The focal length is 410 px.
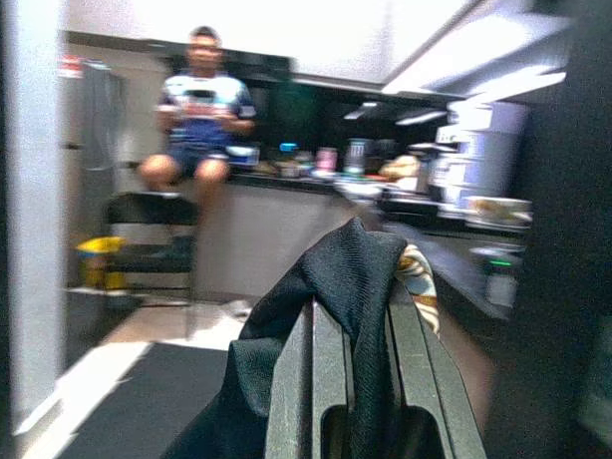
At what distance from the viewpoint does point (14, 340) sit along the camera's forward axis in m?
1.028

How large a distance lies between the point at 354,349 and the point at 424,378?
1.4 centimetres

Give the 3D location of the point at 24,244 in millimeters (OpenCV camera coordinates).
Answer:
(-723, 40, 1029)

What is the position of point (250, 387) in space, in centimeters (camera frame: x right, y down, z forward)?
(-1.3, 3.7, 9.5)

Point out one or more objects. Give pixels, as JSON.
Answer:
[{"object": "chair", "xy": [152, 258]}]

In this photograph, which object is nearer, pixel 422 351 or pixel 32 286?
pixel 422 351

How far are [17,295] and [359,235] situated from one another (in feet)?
3.943

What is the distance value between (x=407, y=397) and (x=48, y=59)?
49.23 inches

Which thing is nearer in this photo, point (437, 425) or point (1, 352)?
point (437, 425)

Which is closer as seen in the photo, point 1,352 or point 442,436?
point 442,436

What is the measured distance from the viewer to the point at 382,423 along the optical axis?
7.4 cm

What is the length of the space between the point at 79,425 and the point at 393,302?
1.448m

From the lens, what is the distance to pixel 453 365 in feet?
0.241

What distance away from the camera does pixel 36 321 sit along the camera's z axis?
43.42 inches

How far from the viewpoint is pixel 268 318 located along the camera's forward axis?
10.6cm

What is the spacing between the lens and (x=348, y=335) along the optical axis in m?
0.079

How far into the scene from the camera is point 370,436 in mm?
73

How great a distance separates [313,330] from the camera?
8.0 centimetres
